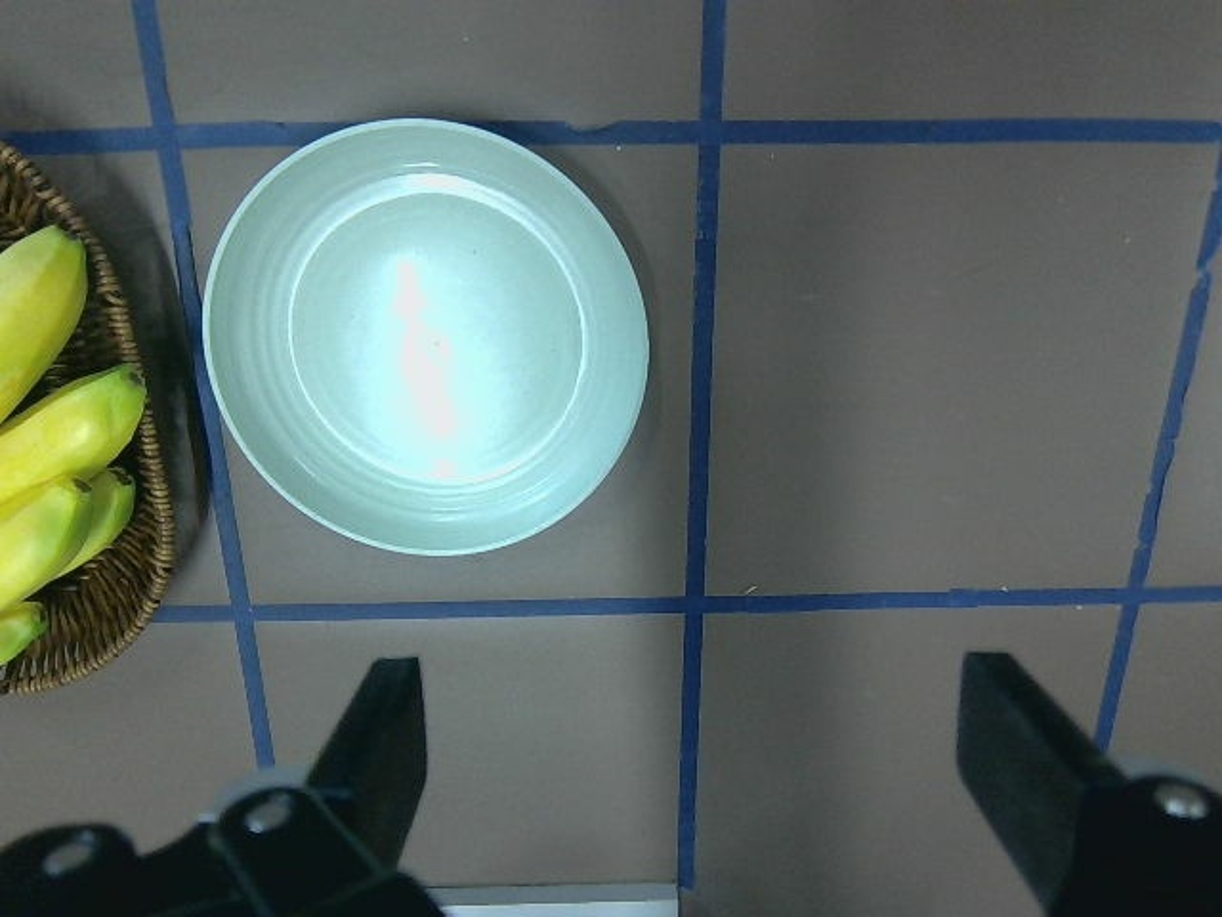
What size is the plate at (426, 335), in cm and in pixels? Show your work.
Real size ≈ 19.6 cm
Opposite edges: (224, 236), (627, 438)
Size in the image = √((627 − 224)² + (438 − 236)²) = 451 px
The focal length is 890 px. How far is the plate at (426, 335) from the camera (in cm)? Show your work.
Depth = focal length × real size ÷ size in the image = 890 × 19.6 ÷ 451 = 38.7 cm
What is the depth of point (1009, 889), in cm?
55.3
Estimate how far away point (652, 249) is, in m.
0.41
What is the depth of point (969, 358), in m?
0.43
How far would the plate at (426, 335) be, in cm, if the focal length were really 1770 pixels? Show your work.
Depth = focal length × real size ÷ size in the image = 1770 × 19.6 ÷ 451 = 76.9 cm
